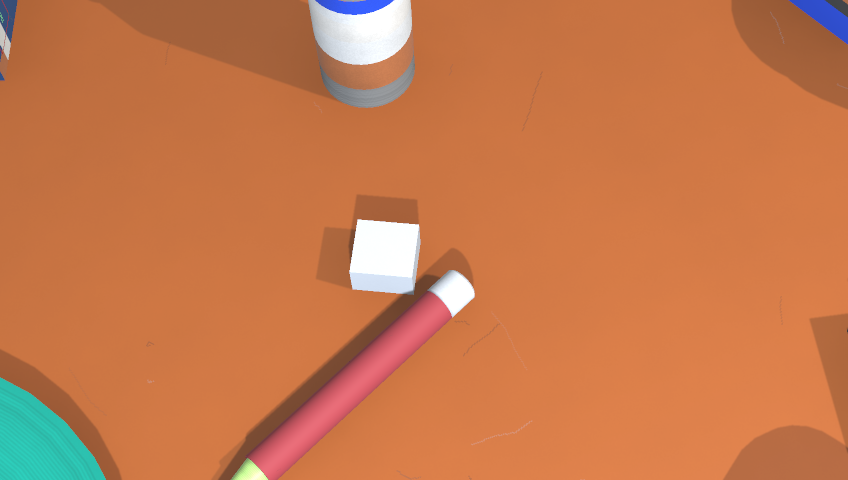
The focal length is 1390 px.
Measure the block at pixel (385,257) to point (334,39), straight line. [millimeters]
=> 98 millimeters
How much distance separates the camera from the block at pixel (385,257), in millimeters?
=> 590 millimeters
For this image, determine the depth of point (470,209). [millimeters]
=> 619 millimeters
